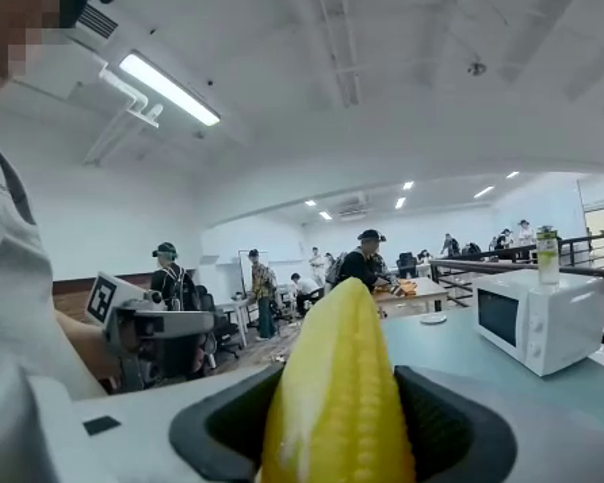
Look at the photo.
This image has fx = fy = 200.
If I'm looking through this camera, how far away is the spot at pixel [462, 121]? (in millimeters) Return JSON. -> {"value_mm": 2131}
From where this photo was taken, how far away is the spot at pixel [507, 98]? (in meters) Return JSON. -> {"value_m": 1.838}
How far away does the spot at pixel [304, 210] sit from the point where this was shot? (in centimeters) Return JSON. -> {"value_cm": 588.6}
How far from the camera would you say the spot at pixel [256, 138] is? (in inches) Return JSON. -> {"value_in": 121.5}
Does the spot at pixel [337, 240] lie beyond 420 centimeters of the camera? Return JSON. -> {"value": true}
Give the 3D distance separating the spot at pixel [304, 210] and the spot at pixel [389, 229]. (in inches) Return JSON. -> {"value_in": 107.1}
